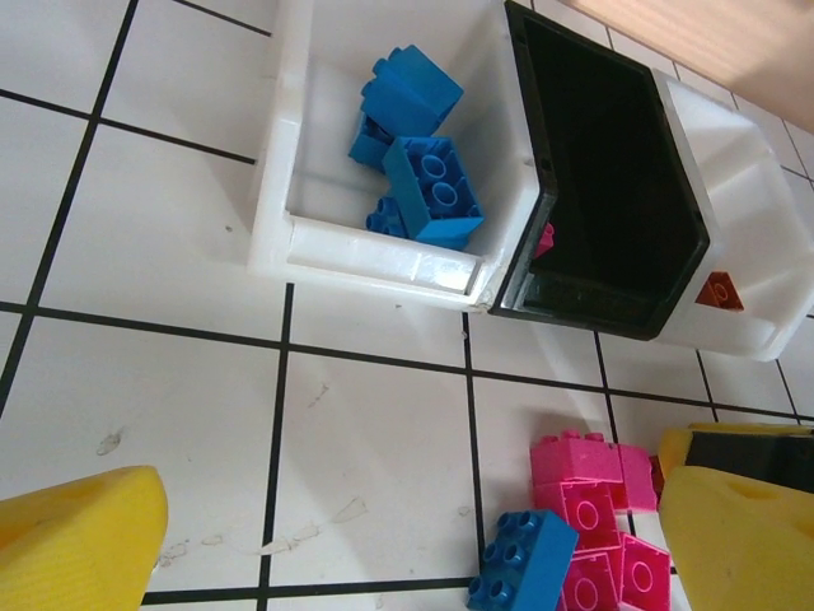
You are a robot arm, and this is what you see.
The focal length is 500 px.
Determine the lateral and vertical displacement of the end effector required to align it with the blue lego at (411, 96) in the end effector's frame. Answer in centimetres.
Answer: 0.1 right, 5.5 up
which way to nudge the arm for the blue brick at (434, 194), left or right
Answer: right
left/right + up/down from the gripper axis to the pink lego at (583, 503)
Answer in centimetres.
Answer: 8.5 right, 12.1 down
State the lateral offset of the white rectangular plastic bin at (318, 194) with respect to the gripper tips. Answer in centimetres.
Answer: 4.9 left
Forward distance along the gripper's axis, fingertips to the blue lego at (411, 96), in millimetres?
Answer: 208
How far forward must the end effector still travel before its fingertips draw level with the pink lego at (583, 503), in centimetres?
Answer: 10.8
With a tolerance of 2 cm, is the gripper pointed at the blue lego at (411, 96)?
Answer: no
